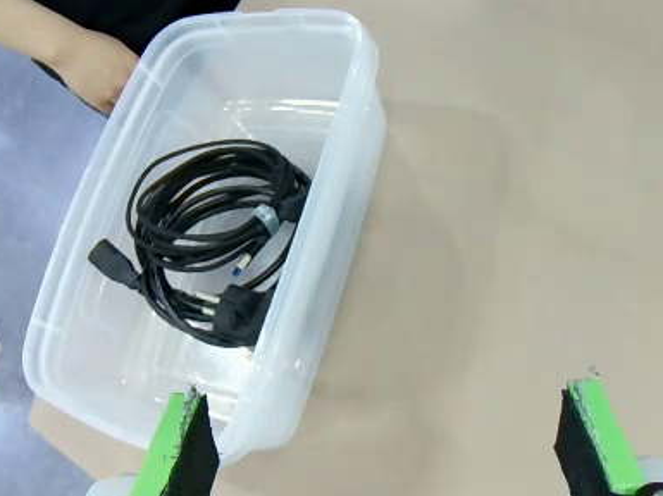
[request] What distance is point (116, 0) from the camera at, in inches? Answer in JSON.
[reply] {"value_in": 28.6}
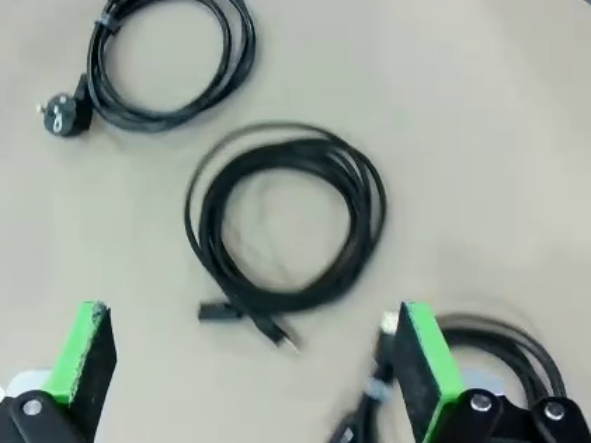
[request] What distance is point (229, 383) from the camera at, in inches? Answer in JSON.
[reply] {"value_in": 14.3}
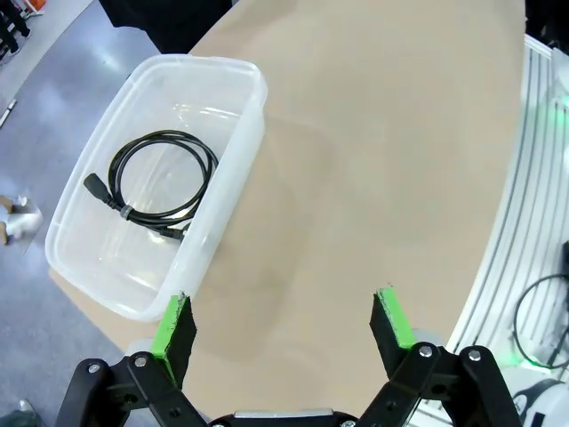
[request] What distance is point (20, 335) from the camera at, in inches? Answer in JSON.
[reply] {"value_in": 55.5}
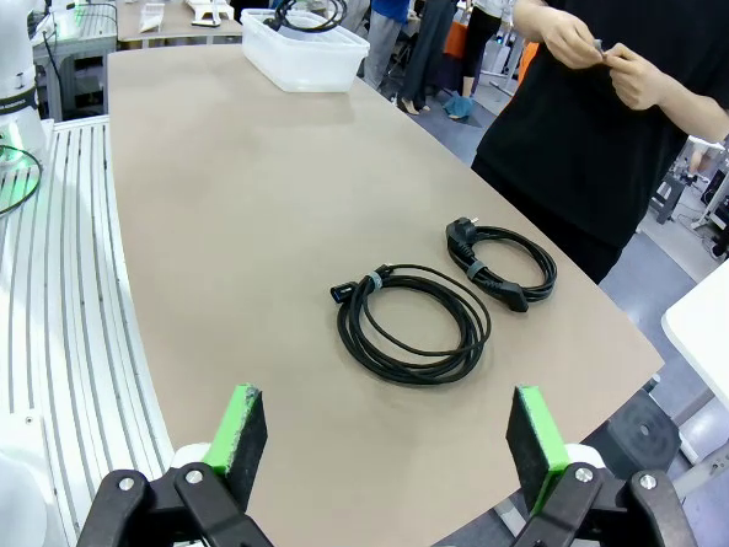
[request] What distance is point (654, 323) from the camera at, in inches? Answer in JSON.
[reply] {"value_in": 85.4}
